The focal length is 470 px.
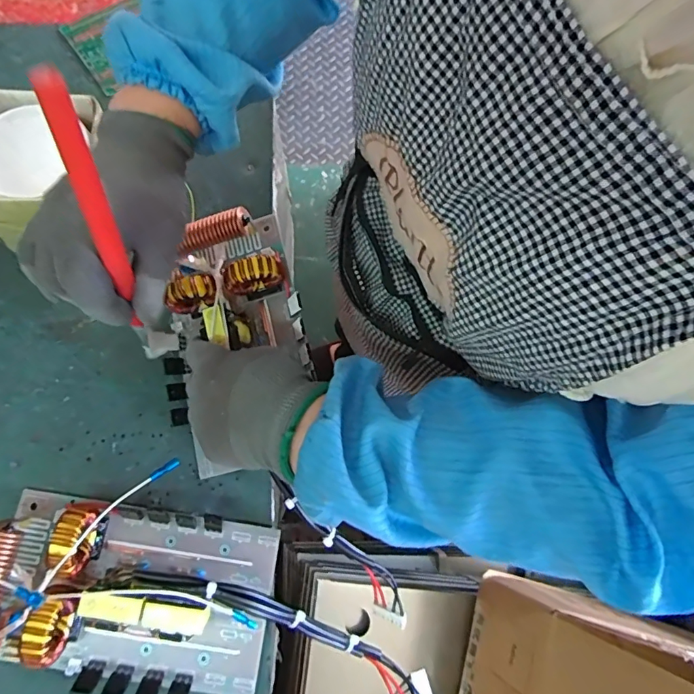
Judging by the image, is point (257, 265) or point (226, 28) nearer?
point (226, 28)

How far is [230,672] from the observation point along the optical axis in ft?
1.300

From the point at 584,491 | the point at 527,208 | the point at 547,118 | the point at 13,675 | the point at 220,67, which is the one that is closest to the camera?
the point at 547,118

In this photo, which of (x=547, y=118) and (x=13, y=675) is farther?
(x=13, y=675)

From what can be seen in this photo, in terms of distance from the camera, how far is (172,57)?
27.2cm

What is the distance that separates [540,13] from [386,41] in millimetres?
80

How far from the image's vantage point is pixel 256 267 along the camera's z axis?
39.2cm

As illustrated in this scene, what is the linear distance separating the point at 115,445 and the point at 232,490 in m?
0.115

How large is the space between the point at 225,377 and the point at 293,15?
259 millimetres

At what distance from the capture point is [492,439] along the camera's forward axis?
25.9cm

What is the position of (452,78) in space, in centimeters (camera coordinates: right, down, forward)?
(4.3, -11.1, 19.2)

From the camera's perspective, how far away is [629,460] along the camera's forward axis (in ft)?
0.732

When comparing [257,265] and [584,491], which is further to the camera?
[257,265]

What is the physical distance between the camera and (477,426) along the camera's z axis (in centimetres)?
26.4

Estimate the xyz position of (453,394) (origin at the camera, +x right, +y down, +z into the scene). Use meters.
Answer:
(0.061, 0.027, 0.284)

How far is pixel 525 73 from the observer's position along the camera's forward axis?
0.164 m

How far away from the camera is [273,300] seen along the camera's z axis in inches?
17.15

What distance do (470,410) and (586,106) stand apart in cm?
16.3

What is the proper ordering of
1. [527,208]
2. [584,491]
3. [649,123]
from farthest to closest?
[584,491]
[527,208]
[649,123]

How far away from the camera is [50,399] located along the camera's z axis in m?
0.430

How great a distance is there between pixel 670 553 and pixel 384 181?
9.15 inches

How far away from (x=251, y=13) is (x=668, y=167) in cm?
27.4

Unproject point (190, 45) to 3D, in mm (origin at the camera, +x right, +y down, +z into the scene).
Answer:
(-98, -189, 278)
